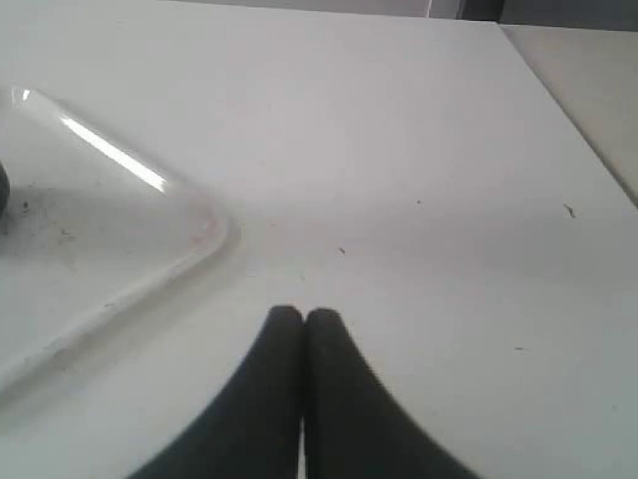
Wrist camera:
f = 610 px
Which one is more in the foreground, point (540, 15) or the tray @ (121, 285)? Answer in a sentence.
From the camera's viewpoint, the closer of point (540, 15) and the tray @ (121, 285) is the tray @ (121, 285).
How much farther than point (374, 478) is point (456, 173) from the camera? Answer in a sentence.
Taking point (374, 478) as the reference, point (456, 173) is farther away by 0.385 metres.
Depth of point (395, 109) from the viewer? Tell me briefly.
By my estimate, point (395, 109) is 0.521 metres from the camera.
How much distance separates the camera from point (261, 126)? Answer in a sentence.
From the viewpoint of this photo, point (261, 126) is 0.479 metres away.
In this picture, how far from the camera is point (361, 300)? Tell me briefly.
Along the camera's viewing axis, point (361, 300) is 0.346 metres out.
If I'm looking through this camera, how far away is point (280, 145)? Answer in a sentence.
Relative to the camera, point (280, 145) sits at a depth of 0.461 metres.
